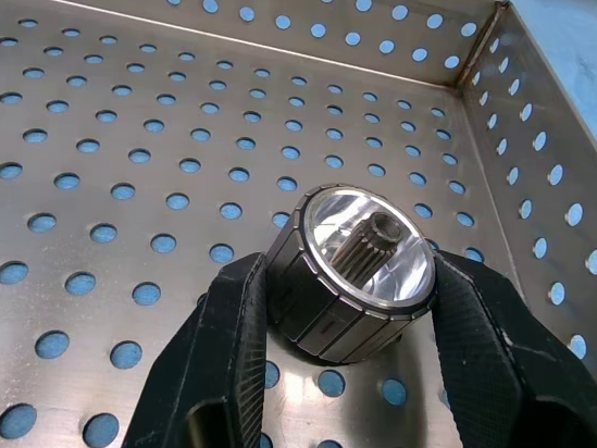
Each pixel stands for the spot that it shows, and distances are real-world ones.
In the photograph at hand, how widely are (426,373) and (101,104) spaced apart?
0.13m

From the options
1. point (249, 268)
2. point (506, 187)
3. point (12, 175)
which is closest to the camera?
point (249, 268)

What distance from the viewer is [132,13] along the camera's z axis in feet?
0.58

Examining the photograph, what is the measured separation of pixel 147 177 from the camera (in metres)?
0.13

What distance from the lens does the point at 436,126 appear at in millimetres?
182

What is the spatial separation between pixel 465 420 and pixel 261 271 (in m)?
0.05

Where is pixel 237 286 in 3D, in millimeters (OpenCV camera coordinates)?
(-11, 12, 80)

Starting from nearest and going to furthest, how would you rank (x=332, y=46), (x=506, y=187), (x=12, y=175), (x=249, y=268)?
(x=249, y=268)
(x=12, y=175)
(x=506, y=187)
(x=332, y=46)

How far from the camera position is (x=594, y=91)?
232 mm

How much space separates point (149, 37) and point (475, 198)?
0.14 metres

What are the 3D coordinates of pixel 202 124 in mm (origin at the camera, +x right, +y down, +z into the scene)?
(-33, -34, 149)

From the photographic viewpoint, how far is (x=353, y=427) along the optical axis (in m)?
0.10

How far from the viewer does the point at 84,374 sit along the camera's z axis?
0.302 feet

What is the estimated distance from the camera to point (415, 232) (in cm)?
10.0

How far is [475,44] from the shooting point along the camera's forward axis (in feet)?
0.61

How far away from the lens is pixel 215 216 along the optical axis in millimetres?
126

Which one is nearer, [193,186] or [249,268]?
[249,268]

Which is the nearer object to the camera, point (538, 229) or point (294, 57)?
point (538, 229)

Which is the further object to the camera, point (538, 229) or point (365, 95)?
point (365, 95)

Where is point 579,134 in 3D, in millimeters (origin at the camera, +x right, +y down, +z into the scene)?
(82, -26, 126)

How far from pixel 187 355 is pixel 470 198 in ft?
0.41

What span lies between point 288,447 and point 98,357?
0.05 metres
